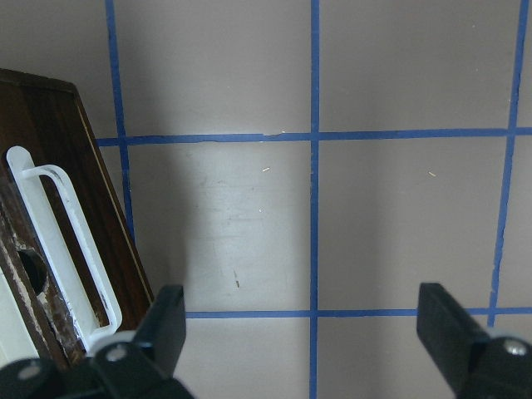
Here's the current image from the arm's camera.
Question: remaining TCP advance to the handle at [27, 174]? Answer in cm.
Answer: 16.5

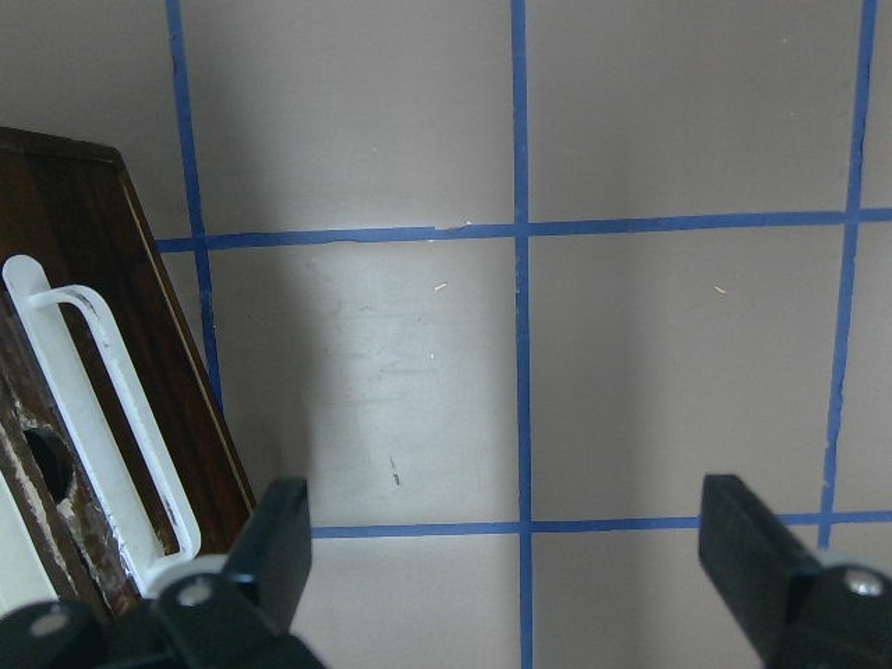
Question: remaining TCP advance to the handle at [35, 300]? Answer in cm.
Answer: 16.4

